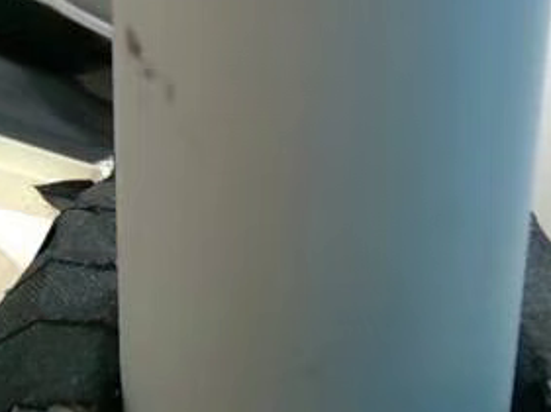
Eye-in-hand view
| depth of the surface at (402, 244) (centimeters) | 6 |
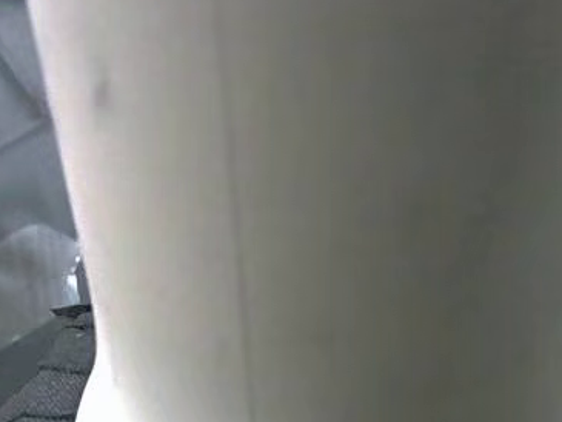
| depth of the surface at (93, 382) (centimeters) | 7 |
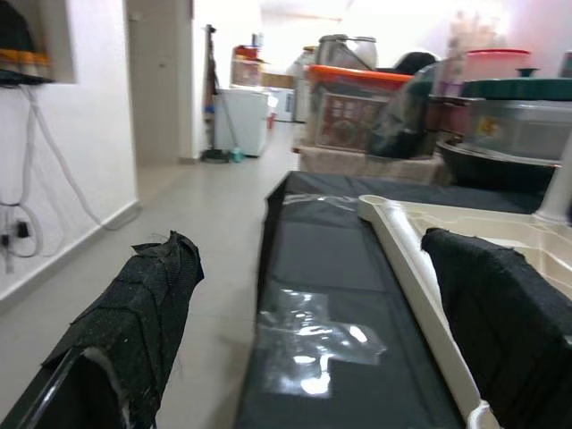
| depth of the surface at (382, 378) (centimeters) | 32 |
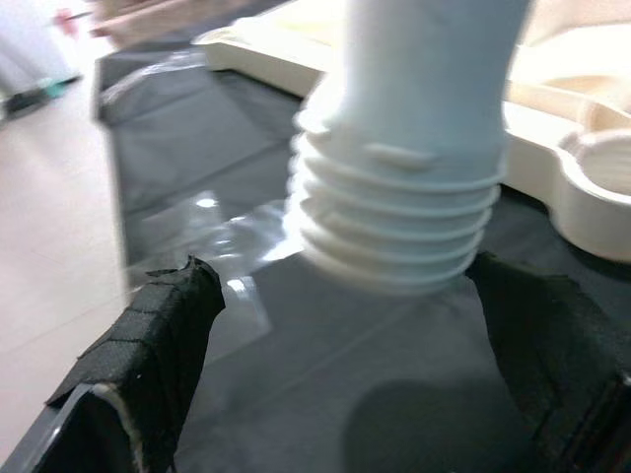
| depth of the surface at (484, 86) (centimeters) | 7 |
